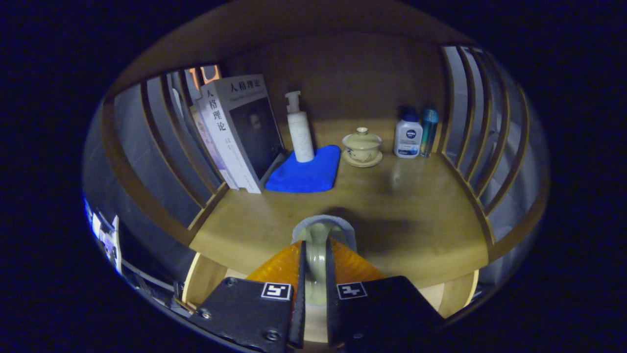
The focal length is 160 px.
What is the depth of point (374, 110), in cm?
29.9
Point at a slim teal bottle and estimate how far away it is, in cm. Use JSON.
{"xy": [429, 114], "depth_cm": 24.7}
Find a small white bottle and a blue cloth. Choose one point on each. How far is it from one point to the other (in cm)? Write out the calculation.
Small white bottle: pixel (408, 138), depth ≈ 29.3 cm
Blue cloth: pixel (297, 177), depth ≈ 30.0 cm
Gap across the image ≈ 25.7 cm
Depth gap = 30.0 - 29.3 = 0.7 cm
Total distance = √(gap across the image² + depth gap²) = √(25.7² + 0.7²) = 25.7 cm
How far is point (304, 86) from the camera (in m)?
0.286
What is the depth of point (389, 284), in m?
0.055
